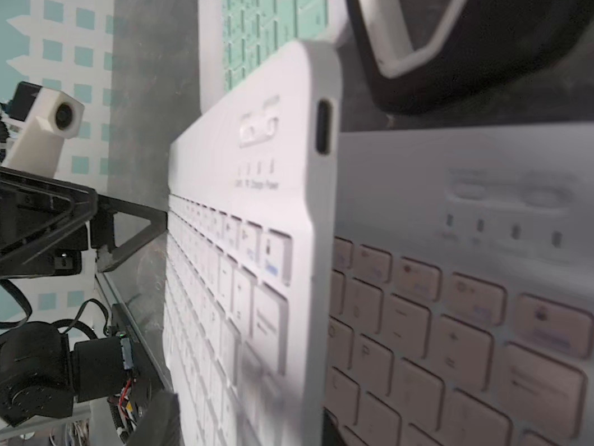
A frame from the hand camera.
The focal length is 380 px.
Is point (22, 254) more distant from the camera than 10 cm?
Yes

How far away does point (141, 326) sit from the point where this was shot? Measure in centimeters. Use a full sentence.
In camera coordinates, point (141, 326) has a depth of 43.6 cm.

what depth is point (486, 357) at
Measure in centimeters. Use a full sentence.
In this image, the depth of point (486, 357) is roughly 11.1 cm.

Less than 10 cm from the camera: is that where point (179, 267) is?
No

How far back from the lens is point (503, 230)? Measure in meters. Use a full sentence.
The estimated depth of point (503, 230) from the camera is 0.106 m.

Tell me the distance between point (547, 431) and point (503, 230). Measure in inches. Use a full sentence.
Measured in 3D, the distance from point (547, 431) to point (503, 230) is 1.8 in.

